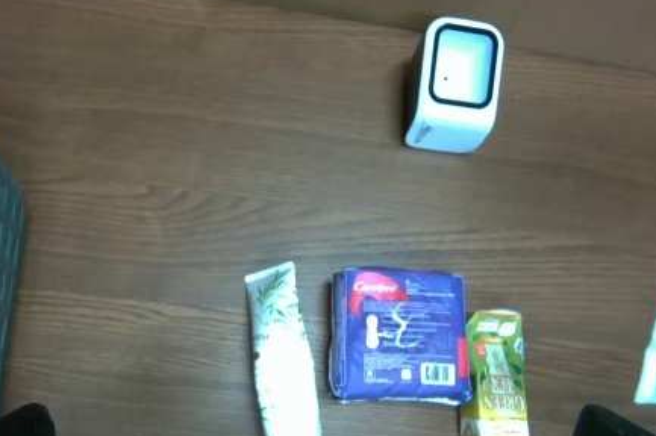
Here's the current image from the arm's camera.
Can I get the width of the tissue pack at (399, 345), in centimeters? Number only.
12.6
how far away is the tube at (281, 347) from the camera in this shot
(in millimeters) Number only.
448
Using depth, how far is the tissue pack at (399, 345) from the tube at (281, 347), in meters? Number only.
0.110
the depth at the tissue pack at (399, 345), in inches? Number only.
18.0
